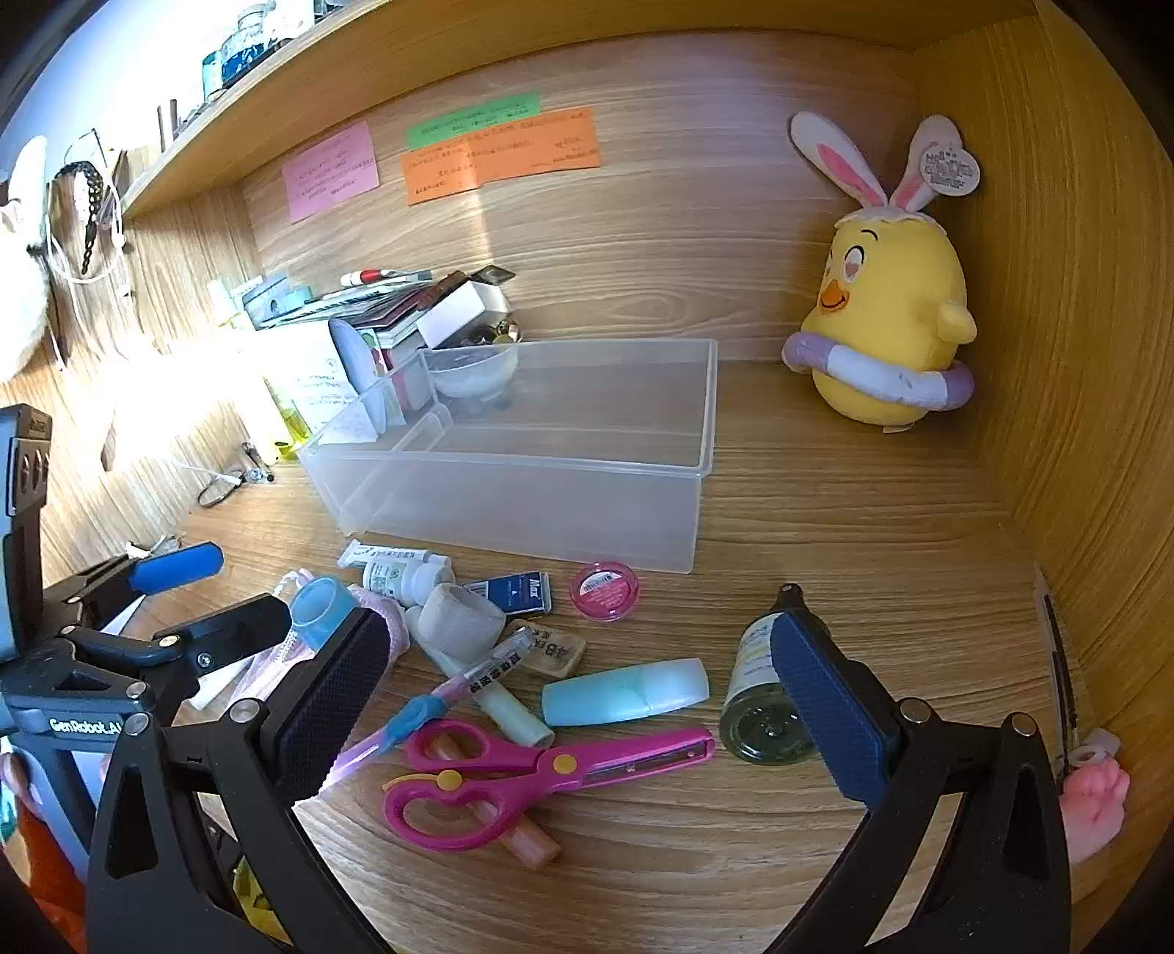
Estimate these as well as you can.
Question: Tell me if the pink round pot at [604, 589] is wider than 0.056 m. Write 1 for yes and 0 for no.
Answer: 0

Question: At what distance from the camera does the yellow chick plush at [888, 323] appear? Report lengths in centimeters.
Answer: 23.6 cm

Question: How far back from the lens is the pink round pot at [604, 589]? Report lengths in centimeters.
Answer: 22.3 cm

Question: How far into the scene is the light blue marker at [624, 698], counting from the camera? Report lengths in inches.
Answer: 6.7 in

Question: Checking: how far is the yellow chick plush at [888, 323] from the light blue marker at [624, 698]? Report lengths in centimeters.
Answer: 27.6 cm

